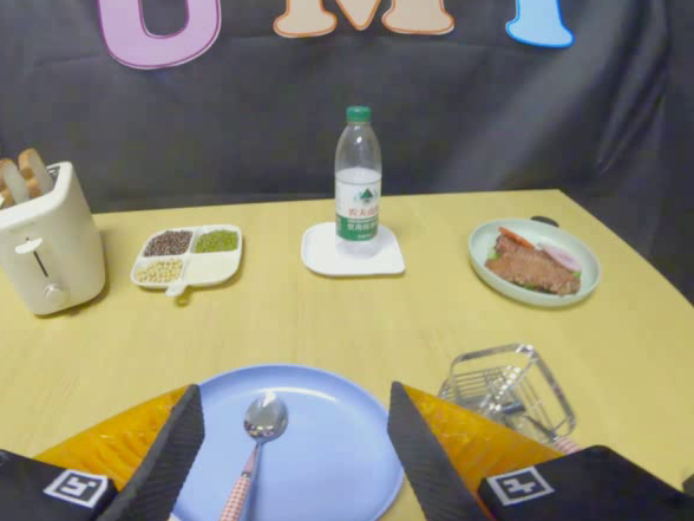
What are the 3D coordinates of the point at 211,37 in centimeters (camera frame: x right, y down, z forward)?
(-22.5, -44.3, 53.4)

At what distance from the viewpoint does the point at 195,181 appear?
2.292 ft

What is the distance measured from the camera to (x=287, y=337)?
1.307ft

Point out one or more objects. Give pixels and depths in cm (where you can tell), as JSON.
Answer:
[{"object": "wire cutlery holder", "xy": [508, 391]}, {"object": "spoon", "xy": [249, 475], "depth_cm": 24.4}, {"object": "blue plate", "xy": [321, 475], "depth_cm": 25.3}, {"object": "toaster", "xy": [46, 256], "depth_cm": 34.6}, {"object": "wooden table", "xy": [298, 320], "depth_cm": 42.1}]

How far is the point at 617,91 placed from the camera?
2.085 feet

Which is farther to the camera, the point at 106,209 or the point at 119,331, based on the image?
the point at 106,209

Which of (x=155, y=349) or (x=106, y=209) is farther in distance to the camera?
(x=106, y=209)

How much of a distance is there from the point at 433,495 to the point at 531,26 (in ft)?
2.754

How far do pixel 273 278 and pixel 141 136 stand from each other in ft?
1.439

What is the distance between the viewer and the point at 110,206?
70.1 cm

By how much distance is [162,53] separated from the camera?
0.535 m

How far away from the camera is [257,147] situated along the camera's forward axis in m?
0.675

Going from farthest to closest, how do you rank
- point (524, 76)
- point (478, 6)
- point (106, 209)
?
point (106, 209) → point (524, 76) → point (478, 6)

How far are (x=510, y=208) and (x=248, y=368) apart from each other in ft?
1.891

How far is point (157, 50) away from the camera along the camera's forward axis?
1.736 feet

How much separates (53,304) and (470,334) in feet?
1.632

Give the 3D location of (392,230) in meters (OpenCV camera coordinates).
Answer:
(0.071, -0.052, 0.597)

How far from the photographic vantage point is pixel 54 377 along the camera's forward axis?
313 mm
